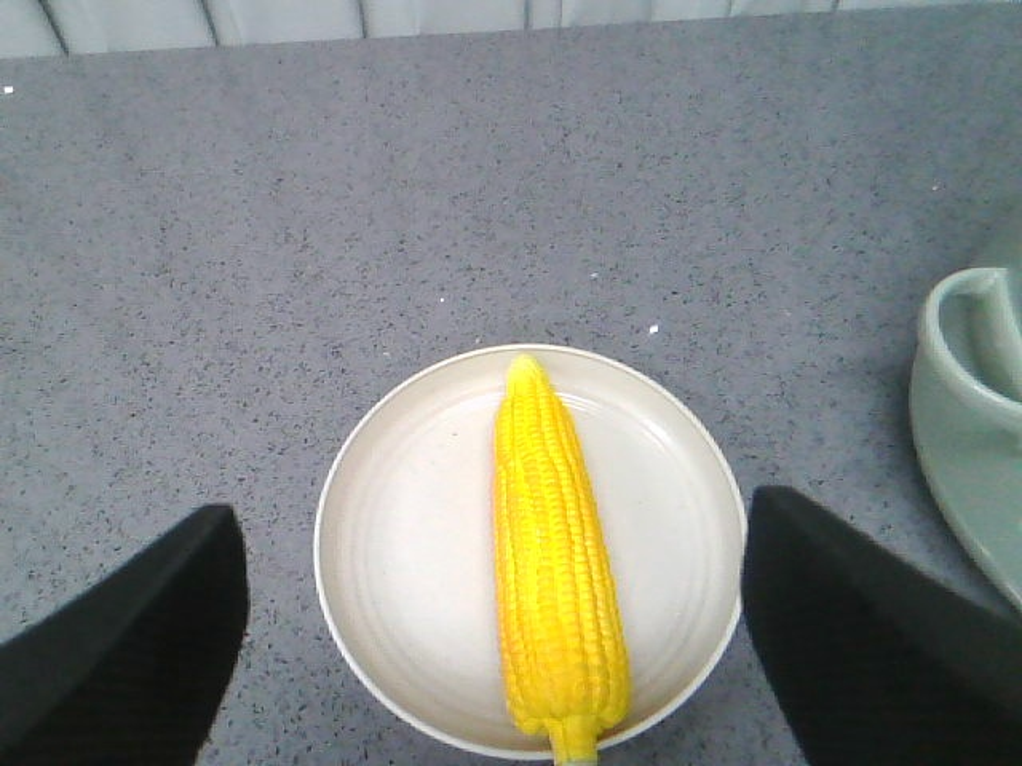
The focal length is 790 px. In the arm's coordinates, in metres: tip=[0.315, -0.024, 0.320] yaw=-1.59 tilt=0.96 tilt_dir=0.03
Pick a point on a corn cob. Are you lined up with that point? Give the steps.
Corn cob: at (562, 642)
Spot straight below the gripper: (520, 746)
Gap right in the picture ≈ 0.016 m
Gap up in the picture ≈ 0.031 m
Picture right, in the arm's axes = (cos(yaw), sin(yaw)) = (cos(-1.59), sin(-1.59)) = (-0.019, -1.000)
Picture up, in the arm's axes = (-sin(yaw), cos(yaw)) = (1.000, -0.019)
Move = gap right * picture right + gap up * picture up = 0.016 * (-0.019, -1.000) + 0.031 * (1.000, -0.019) = (0.031, -0.017) m
Goal = tip + move = (0.315, -0.024) + (0.031, -0.017) = (0.346, -0.041) m
Distance to move = sqrt(0.031^2 + (-0.017)^2) = 0.035 m
Lined up (within 0.02 m)? 0.035 >= 0.02, so no
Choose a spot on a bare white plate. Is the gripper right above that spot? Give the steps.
Bare white plate: at (403, 517)
Spot straight below the gripper: (520, 746)
Gap right in the picture ≈ -0.055 m
Gap up in the picture ≈ 0.100 m
Picture right, in the arm's axes = (cos(yaw), sin(yaw)) = (cos(-1.59), sin(-1.59)) = (-0.019, -1.000)
Picture up, in the arm's axes = (-sin(yaw), cos(yaw)) = (1.000, -0.019)
Move = gap right * picture right + gap up * picture up = -0.055 * (-0.019, -1.000) + 0.100 * (1.000, -0.019) = (0.101, 0.053) m
Goal = tip + move = (0.315, -0.024) + (0.101, 0.053) = (0.416, 0.029) m
Distance to move = sqrt(0.101^2 + 0.053^2) = 0.114 m
Lined up (within 0.02 m)? 0.114 >= 0.02, so no
